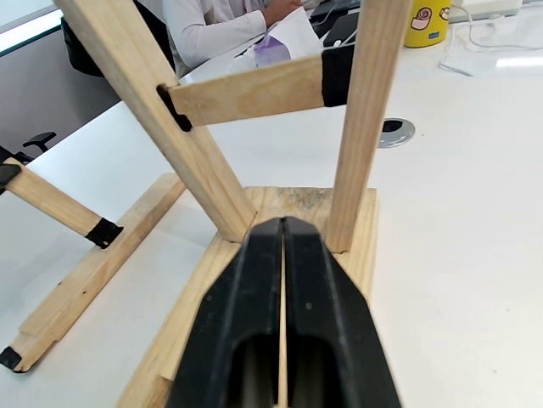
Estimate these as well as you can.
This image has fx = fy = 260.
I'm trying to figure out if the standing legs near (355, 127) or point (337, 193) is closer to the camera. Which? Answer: the standing legs near (355, 127)
